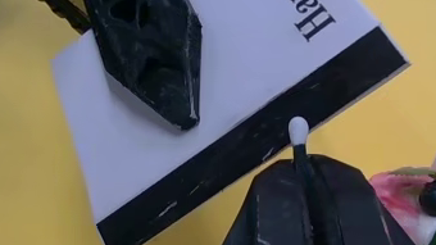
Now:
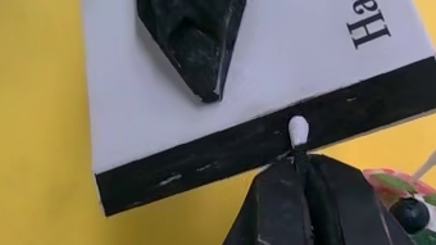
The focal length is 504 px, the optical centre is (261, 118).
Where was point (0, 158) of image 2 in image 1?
out of view
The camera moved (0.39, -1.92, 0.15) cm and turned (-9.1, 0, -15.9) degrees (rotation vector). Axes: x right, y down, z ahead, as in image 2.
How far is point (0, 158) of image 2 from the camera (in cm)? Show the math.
Same point in image 1: out of view, so can't triangulate
Depth by eye: about 20.7 cm
